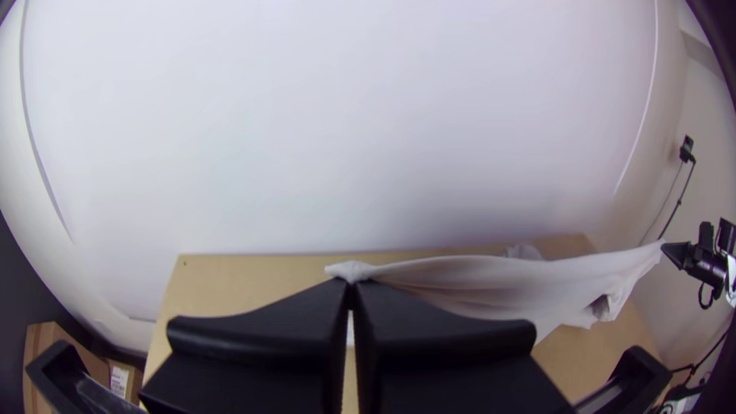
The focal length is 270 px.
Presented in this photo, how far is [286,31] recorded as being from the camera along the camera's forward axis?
28.0 centimetres

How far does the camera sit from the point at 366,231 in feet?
1.76

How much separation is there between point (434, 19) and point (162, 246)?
653 mm

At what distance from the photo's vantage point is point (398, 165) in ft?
1.48

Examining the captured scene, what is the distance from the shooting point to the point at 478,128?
1.398ft

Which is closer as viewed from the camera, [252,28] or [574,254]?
[252,28]

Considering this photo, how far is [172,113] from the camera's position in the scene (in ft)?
1.01

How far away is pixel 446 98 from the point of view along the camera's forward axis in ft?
1.25

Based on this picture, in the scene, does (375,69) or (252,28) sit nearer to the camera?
(252,28)

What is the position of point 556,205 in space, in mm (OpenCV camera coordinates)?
(596, -15, 602)

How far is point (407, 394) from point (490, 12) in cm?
47.2

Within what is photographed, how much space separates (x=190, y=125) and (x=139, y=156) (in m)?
0.12

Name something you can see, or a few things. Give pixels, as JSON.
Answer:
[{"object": "shirt", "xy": [491, 287]}]

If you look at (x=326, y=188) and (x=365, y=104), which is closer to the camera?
(x=365, y=104)

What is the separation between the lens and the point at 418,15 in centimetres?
28.9

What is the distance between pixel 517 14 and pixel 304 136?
1.388ft

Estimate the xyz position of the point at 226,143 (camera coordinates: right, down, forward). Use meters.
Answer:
(-0.190, -0.102, 0.364)

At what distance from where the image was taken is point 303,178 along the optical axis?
0.43 meters
